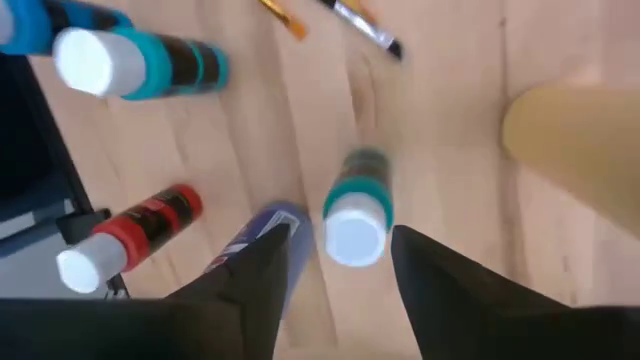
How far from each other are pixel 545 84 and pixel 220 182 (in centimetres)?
22.3

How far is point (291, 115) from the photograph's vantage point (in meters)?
0.22

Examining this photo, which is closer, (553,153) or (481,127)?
(553,153)

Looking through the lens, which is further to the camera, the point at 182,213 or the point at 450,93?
the point at 182,213

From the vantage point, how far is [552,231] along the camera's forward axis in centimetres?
20.9

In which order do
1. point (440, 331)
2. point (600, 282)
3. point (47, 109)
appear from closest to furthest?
point (440, 331) → point (600, 282) → point (47, 109)

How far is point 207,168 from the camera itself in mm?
248

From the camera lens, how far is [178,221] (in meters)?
0.23

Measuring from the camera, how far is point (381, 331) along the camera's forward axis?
10.18 inches

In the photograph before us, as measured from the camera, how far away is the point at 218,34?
0.22 meters

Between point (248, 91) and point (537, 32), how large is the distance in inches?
6.97

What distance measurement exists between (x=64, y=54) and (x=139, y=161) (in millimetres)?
137

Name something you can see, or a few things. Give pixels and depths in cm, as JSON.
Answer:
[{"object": "yellow bottle", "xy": [570, 140], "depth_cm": 13.2}, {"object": "blue bottle", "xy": [300, 244], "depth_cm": 21.5}, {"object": "green white-capped bottle", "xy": [356, 204], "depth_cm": 13.5}]

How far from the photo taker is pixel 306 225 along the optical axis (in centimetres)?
23.3

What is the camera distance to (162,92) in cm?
16.4

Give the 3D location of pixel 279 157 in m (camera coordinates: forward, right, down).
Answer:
(0.233, -0.027, -0.018)

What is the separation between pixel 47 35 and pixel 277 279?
0.618ft

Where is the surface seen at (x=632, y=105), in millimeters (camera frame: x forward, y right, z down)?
(117, 115, -28)
